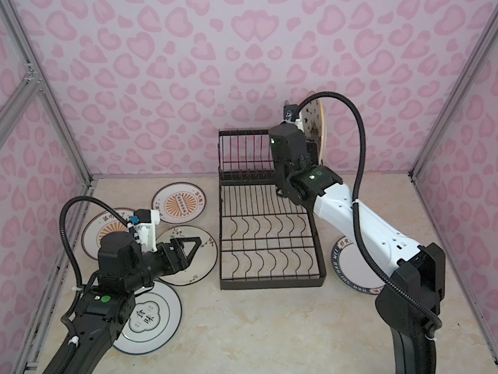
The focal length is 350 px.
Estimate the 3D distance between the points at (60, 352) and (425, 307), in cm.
55.5
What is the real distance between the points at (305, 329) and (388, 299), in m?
0.392
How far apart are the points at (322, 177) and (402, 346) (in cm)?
32.4
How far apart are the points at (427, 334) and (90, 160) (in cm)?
111.0
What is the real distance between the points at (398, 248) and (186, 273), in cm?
61.3
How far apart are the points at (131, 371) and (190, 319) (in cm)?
18.2
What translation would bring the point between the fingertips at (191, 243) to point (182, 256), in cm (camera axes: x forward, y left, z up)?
-8.9, 0.6, -1.8
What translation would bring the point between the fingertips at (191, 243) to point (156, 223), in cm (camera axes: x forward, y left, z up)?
-6.4, 6.6, 4.8
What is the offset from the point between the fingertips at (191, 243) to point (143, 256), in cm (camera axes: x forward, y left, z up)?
-9.7, 8.3, -1.7
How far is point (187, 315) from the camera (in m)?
0.911
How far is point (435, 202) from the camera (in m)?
1.173
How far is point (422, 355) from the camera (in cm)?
58.6
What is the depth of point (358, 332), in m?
0.882
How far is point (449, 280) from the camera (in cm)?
98.4
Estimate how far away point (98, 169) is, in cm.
125.1
